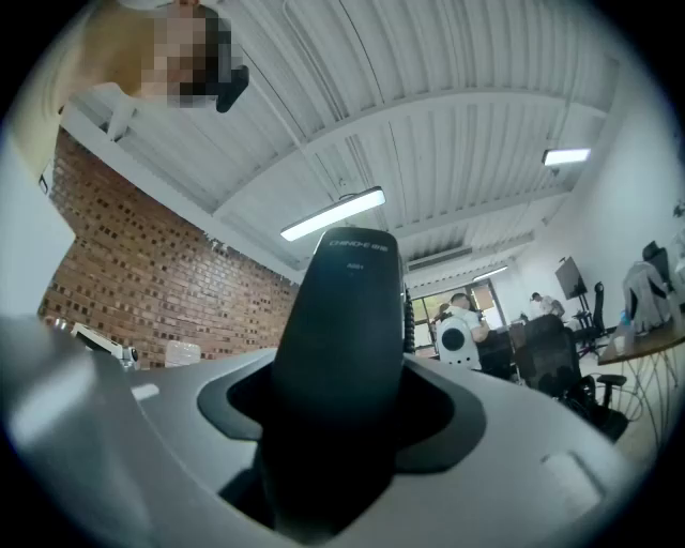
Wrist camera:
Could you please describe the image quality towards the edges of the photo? Dark and distorted, with fisheye vignetting
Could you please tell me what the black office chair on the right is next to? The black office chair is next to a table with thin wire legs.
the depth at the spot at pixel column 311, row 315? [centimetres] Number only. 8.7
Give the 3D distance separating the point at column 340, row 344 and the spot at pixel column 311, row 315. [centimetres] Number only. 2.2
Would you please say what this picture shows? A wide fisheye view looks past a dark gripper part into an office with a brick wall, a white ribbed ceiling, hanging lights, office chairs and a few people.
